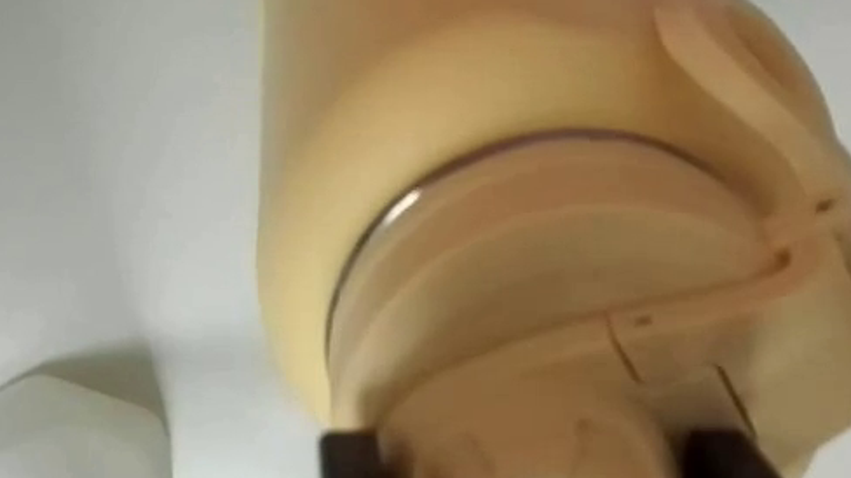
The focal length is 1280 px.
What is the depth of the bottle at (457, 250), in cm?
19.5
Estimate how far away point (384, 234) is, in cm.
18.5
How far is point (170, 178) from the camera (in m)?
0.445
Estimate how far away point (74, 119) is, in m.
0.429
